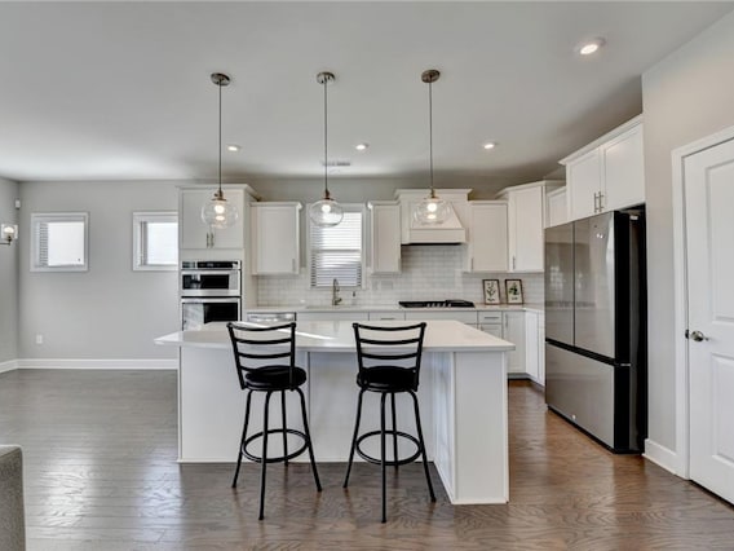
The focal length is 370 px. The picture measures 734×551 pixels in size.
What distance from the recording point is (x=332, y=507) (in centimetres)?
208

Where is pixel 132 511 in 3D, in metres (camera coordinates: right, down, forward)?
(-1.32, 1.32, 2.02)

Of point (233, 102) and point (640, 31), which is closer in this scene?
point (640, 31)

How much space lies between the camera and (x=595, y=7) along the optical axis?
2007 millimetres

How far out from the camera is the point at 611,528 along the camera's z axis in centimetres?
198

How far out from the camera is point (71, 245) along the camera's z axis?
514 centimetres

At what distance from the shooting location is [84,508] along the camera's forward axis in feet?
6.66

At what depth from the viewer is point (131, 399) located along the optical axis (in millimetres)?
3845

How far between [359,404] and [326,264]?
10.1 feet

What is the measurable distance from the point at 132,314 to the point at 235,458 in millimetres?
3616

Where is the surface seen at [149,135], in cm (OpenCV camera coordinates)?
(-213, -137, 350)

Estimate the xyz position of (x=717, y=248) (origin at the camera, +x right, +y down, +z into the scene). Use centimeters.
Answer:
(199, -15, 221)

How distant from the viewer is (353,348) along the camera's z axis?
2.17 m

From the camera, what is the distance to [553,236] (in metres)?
3.59

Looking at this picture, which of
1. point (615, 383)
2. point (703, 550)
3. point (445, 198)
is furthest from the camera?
point (445, 198)

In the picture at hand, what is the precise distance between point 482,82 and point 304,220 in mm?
3044

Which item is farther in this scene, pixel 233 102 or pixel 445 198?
pixel 445 198

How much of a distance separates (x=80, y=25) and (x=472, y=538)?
342 centimetres

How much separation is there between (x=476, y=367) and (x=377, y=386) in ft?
1.92

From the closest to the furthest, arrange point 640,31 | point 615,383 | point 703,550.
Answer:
point 703,550, point 640,31, point 615,383

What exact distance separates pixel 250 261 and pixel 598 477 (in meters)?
4.09

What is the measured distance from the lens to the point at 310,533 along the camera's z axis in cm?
187
